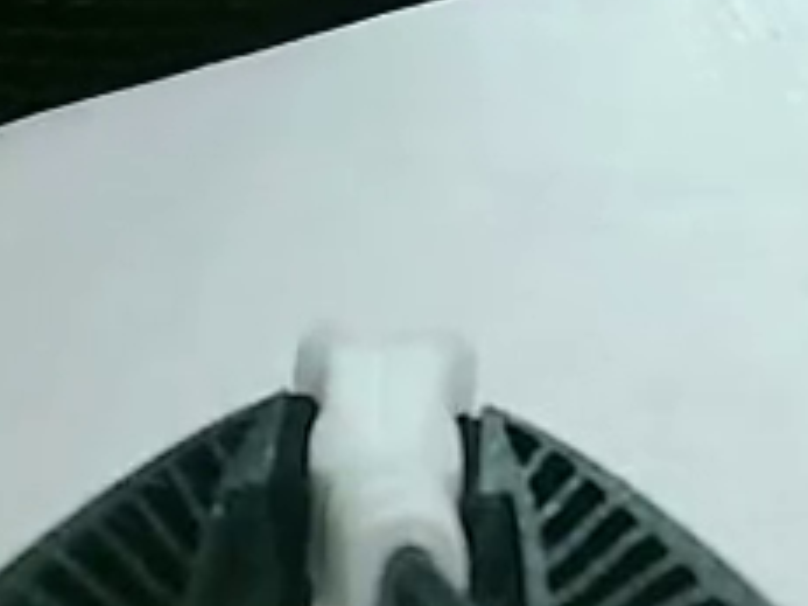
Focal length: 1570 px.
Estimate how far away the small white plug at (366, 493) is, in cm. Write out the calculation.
Real size ≈ 1.2 cm
Edge pixels: (313, 493), (459, 493)
Apparent size = 459 - 313 = 146 px
Depth = focal length · real size / apparent size = 1570 · 1.2 / 146 = 12.9 cm
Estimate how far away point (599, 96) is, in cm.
40.9
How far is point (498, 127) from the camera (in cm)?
40.9
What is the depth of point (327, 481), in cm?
12.3
